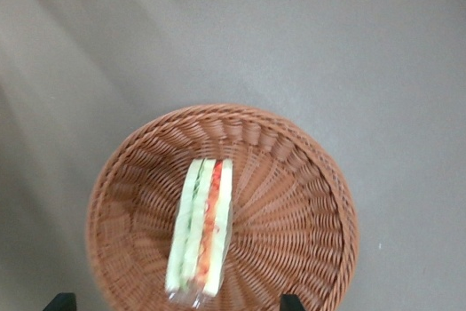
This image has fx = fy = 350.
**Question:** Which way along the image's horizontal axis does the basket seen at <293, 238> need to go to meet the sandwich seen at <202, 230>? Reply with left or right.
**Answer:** left

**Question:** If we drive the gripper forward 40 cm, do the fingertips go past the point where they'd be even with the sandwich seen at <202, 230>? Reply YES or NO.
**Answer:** YES

